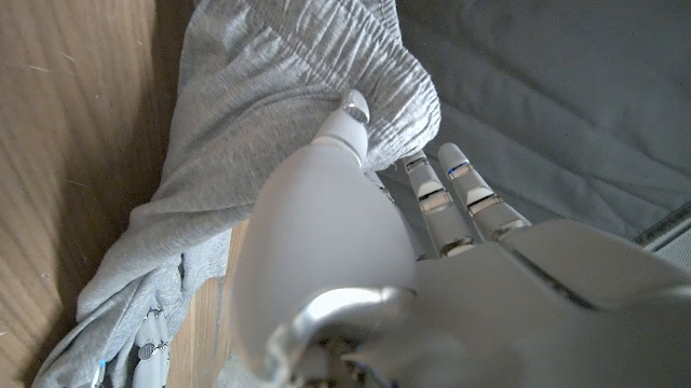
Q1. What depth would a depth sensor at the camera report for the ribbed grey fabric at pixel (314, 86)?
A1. Approx. 0.140 meters

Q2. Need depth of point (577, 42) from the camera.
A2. Approx. 0.398 meters

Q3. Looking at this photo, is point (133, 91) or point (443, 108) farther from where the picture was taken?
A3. Point (443, 108)

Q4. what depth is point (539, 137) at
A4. Approx. 0.473 meters

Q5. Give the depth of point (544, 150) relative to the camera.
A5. Approx. 0.482 meters

